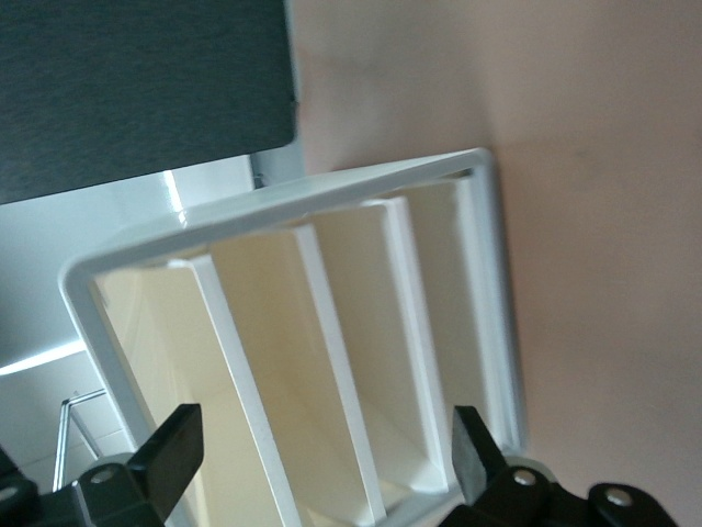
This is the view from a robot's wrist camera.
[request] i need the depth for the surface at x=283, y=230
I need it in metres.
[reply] 0.272 m.
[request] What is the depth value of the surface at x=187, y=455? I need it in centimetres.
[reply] 13.6 cm.
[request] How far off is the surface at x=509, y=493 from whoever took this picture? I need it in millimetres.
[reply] 99 mm.
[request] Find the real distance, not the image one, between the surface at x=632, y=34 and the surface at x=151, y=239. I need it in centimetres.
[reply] 27.1 cm.
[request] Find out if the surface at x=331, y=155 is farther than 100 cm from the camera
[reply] No.
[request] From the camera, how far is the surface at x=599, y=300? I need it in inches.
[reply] 10.9 in.
